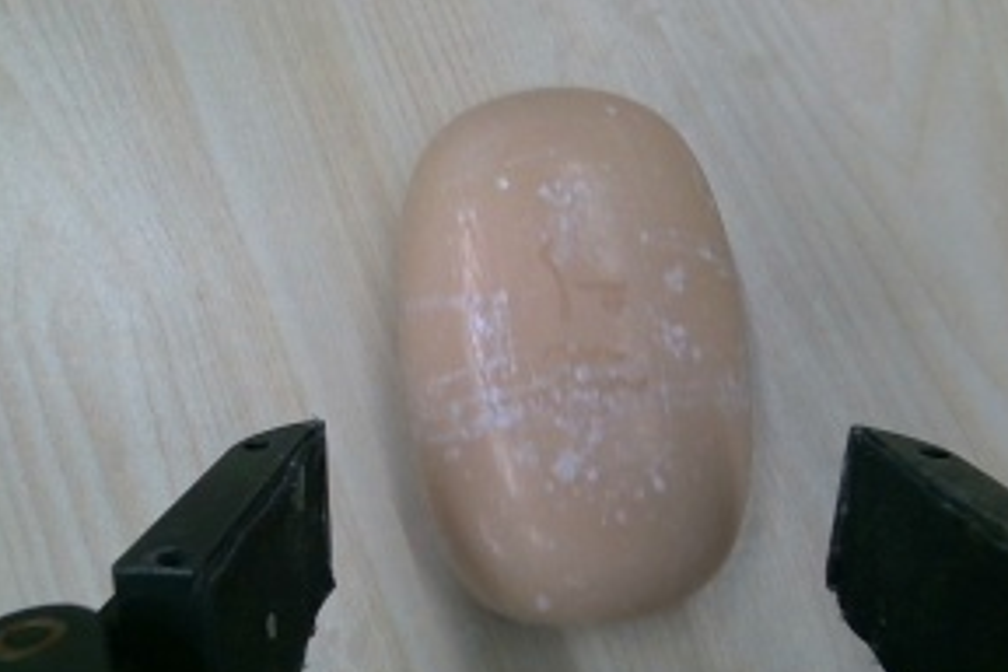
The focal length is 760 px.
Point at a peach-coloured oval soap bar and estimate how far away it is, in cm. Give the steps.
Pixel: (572, 299)
Endpoints: (541, 94), (610, 618)
Size in pixels = √((610 − 541)² + (618 − 94)²) = 529 px
Physical size ≈ 8.8 cm
Depth = focal length × physical size / size in pixels = 760 × 8.8 / 529 = 12.6 cm
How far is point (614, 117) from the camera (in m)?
0.13
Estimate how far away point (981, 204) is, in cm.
15.2
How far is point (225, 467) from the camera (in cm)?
8.2
